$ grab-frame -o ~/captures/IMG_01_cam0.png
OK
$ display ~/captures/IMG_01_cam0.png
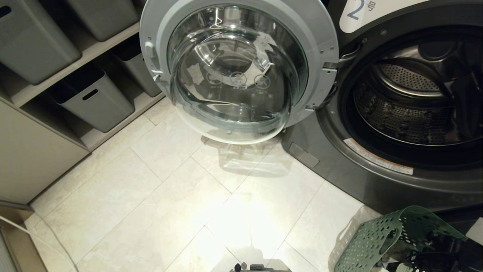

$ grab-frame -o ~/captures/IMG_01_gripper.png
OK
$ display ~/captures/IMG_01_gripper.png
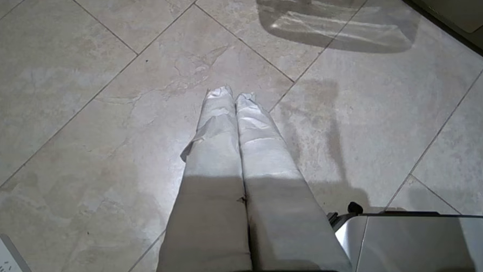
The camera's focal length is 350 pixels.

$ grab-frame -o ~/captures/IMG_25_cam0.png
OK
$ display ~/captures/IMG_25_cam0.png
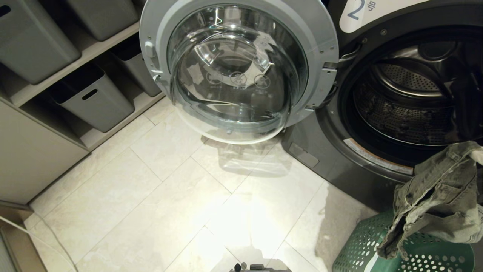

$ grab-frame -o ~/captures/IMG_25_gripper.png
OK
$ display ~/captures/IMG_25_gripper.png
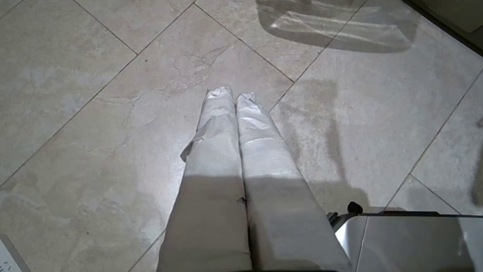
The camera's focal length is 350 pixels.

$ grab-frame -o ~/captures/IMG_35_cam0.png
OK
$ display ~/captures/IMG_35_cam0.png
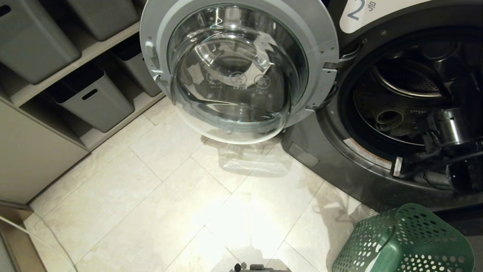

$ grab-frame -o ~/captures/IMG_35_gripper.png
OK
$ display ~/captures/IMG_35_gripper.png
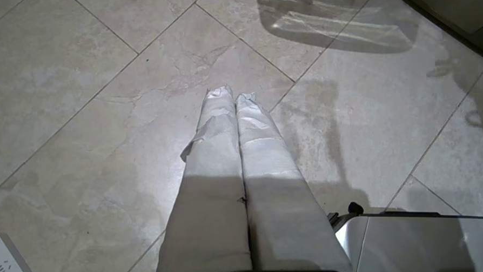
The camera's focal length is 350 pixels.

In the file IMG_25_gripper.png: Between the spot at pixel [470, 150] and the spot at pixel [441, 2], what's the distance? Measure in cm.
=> 36.8
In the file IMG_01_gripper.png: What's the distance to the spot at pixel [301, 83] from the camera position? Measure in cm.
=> 87.7
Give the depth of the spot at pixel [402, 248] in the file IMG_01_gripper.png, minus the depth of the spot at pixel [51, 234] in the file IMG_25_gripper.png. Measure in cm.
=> -15.6
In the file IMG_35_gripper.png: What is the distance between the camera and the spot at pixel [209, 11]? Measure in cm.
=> 89.4
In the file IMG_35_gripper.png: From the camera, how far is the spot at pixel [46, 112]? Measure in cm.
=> 76.5
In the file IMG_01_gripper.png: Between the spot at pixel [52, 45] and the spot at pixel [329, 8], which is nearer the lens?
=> spot at pixel [52, 45]
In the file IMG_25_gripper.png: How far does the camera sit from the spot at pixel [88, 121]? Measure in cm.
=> 77.6
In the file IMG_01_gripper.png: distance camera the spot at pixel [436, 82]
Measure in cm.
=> 92.6
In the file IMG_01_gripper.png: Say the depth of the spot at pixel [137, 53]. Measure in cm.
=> 83.8
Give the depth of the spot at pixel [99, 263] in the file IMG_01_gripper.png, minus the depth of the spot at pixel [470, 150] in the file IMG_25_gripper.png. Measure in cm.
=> -18.1
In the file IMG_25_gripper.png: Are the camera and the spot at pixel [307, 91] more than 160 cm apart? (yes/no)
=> No
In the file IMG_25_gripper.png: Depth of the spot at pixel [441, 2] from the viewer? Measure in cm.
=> 90.6
